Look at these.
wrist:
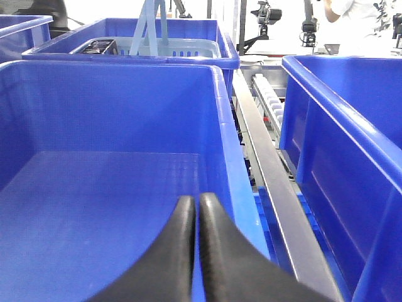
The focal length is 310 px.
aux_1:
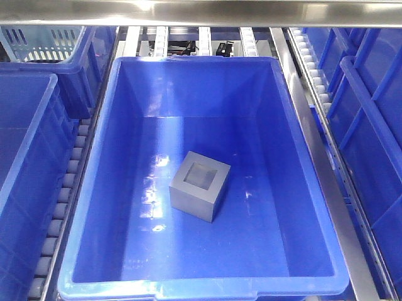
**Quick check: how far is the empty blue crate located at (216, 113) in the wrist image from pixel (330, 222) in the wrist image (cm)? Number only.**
18.5

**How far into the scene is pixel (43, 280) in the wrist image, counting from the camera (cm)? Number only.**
31.2

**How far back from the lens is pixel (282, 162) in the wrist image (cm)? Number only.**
51.3

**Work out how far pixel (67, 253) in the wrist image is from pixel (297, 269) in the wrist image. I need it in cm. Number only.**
24.5

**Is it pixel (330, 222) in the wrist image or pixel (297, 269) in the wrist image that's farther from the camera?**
pixel (330, 222) in the wrist image

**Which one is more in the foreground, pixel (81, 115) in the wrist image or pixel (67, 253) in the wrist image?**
pixel (67, 253) in the wrist image

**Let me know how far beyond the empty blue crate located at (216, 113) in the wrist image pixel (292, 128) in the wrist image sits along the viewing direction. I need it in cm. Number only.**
16.6

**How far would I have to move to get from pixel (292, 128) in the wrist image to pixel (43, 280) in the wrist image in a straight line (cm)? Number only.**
40.0

